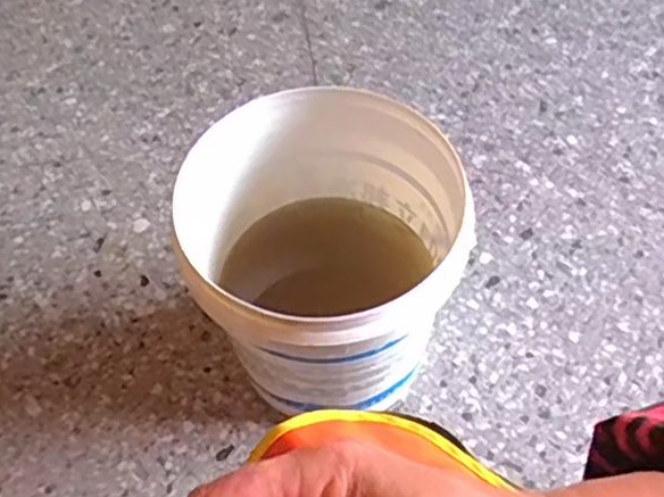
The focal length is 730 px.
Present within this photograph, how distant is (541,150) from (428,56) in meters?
0.26

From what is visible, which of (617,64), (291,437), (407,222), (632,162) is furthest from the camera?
(617,64)

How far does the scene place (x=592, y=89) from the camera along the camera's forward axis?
1147 mm

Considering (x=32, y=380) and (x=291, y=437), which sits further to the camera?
(x=32, y=380)

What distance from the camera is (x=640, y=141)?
3.543 ft

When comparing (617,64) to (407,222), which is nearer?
(407,222)

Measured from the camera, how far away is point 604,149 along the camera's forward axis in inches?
42.16

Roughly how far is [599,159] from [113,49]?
2.628 feet

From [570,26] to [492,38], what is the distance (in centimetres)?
13.3

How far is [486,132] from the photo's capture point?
3.614ft

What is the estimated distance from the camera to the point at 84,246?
3.302ft

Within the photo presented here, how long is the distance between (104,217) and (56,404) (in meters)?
0.28

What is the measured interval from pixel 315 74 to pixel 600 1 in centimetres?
51.9

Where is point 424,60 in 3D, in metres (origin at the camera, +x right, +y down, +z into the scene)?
(0.152, -0.308, 1.190)

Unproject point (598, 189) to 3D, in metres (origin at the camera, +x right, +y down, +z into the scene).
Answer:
(0.376, -0.084, 1.028)

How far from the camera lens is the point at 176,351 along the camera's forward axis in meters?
0.91

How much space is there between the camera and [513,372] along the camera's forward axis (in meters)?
0.89

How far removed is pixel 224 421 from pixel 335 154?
1.121 ft

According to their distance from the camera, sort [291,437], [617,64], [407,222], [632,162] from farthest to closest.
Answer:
[617,64] > [632,162] > [407,222] > [291,437]

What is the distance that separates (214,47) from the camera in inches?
47.88

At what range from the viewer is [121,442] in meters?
0.85

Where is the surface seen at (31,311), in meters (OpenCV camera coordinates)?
(-0.395, 0.082, 0.951)

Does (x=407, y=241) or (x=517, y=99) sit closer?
(x=407, y=241)
